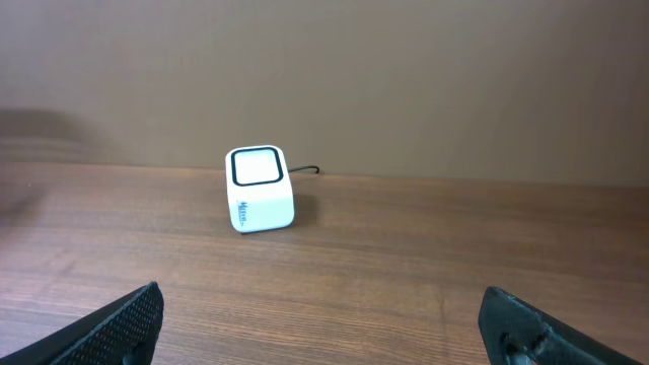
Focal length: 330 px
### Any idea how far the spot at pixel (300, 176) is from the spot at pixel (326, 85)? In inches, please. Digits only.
7.1

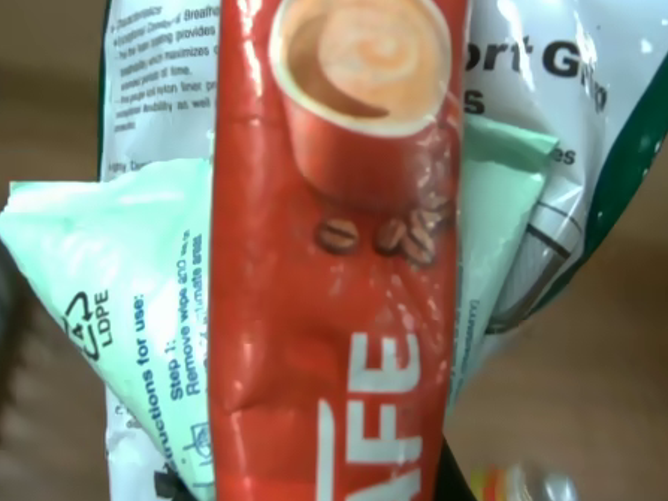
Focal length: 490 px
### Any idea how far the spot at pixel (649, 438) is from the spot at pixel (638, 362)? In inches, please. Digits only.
4.1

